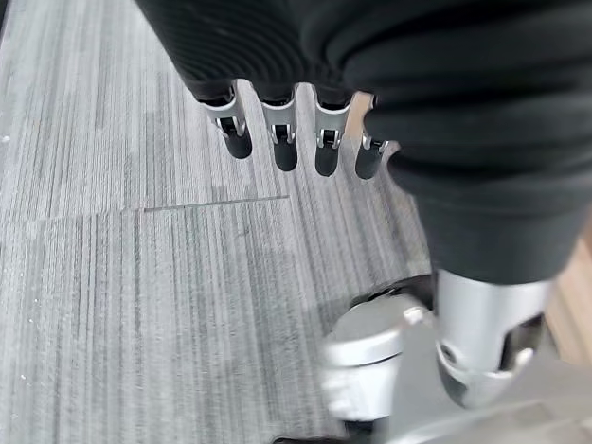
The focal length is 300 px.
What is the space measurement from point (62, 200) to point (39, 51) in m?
0.444

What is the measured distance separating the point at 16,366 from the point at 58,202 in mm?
310

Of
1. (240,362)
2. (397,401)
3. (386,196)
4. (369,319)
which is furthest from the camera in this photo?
(386,196)

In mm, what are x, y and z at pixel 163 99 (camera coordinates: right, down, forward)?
(-319, -293, 744)

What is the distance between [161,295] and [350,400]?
453 mm

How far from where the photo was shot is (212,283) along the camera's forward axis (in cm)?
57.8

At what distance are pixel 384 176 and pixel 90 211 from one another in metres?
0.643

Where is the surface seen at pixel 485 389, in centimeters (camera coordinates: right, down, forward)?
(5.7, 5.1, 8.4)

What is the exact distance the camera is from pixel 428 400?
145mm

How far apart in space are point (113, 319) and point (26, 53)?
72.3 cm

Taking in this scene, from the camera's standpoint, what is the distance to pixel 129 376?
500 mm

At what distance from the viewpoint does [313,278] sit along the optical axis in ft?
1.965

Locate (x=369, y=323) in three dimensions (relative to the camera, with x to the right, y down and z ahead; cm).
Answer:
(5.8, 8.0, 22.5)

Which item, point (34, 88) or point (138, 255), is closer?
point (138, 255)

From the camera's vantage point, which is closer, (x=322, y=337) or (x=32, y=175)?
(x=322, y=337)

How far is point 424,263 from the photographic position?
24.98 inches

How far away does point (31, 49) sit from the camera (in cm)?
77.5

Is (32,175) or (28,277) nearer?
(28,277)

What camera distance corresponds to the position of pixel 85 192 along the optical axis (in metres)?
0.630

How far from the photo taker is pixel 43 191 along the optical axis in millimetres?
622

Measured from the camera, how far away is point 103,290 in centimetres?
55.5

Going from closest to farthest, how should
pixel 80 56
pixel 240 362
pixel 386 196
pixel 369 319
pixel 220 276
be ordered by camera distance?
pixel 369 319 → pixel 240 362 → pixel 220 276 → pixel 386 196 → pixel 80 56
